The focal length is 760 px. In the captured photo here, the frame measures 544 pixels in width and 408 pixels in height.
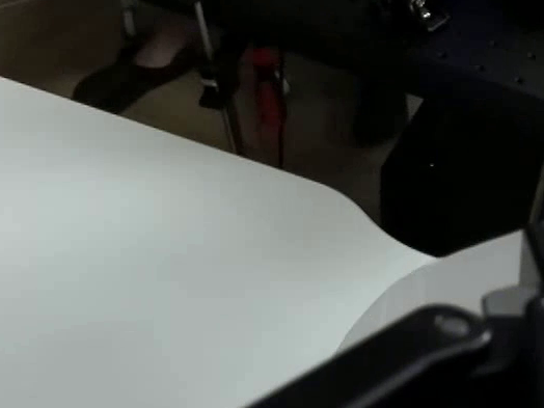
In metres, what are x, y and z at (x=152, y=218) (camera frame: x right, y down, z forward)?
(-0.084, 0.010, 0.578)

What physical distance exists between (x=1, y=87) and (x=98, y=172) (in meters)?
0.13

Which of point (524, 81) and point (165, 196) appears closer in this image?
point (524, 81)

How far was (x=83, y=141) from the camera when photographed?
63.2 cm

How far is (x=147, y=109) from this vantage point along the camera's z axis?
5.585ft

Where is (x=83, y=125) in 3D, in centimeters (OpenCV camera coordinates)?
(-14.5, -6.3, 64.4)

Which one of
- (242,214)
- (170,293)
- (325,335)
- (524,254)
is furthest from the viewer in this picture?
(242,214)

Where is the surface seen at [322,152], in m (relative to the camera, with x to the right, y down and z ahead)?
(0.109, -0.111, 1.633)

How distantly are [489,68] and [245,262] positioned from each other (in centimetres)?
22.3

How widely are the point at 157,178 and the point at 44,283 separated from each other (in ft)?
0.36

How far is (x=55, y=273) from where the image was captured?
55.7 centimetres

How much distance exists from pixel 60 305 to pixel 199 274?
9.0cm

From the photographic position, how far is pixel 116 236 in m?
0.57

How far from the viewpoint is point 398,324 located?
0.393 feet

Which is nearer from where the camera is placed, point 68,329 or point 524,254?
point 524,254

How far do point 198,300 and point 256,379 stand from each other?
73 millimetres

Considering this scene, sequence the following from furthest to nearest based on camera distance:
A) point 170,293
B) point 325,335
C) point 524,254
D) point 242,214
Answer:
point 242,214, point 170,293, point 325,335, point 524,254

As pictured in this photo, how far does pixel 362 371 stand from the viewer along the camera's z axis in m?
0.11

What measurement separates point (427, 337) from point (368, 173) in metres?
1.48

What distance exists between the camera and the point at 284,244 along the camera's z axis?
1.804ft

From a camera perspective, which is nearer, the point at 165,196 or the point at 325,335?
the point at 325,335

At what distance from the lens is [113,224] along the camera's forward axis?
57.7 cm

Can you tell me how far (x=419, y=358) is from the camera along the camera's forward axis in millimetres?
110
